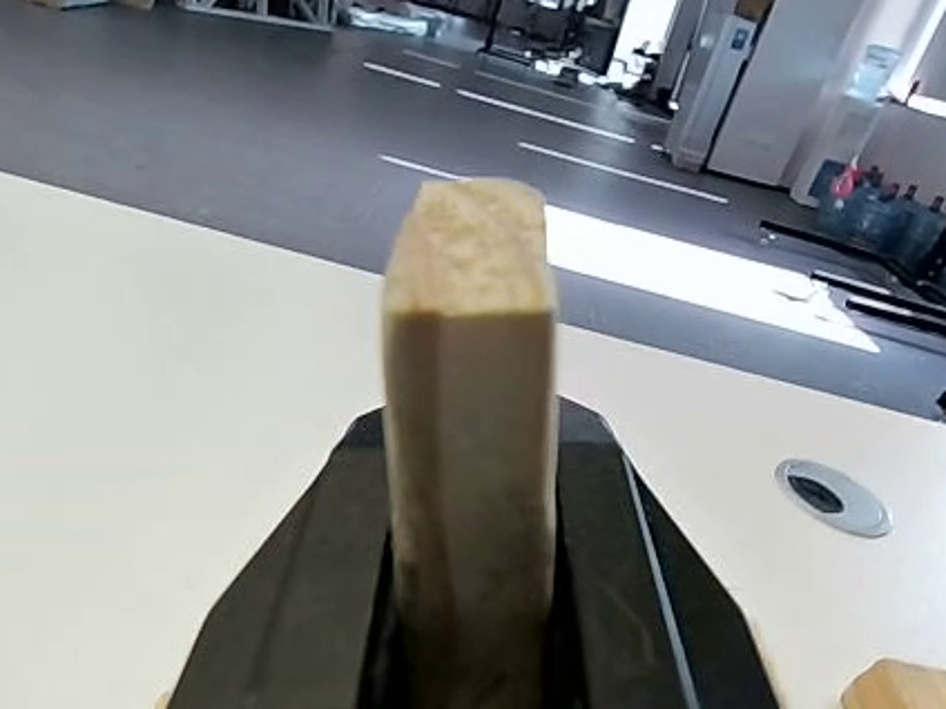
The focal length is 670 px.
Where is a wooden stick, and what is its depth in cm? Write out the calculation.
Location: (469, 438)
Endpoints: (391, 509), (554, 509)
Size in pixels = 554 - 391 = 163 px
Physical size ≈ 1.4 cm
Depth = focal length × physical size / size in pixels = 670 × 1.4 / 163 = 5.8 cm
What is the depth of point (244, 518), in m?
0.250
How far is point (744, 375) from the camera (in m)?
0.470
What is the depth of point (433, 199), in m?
0.067
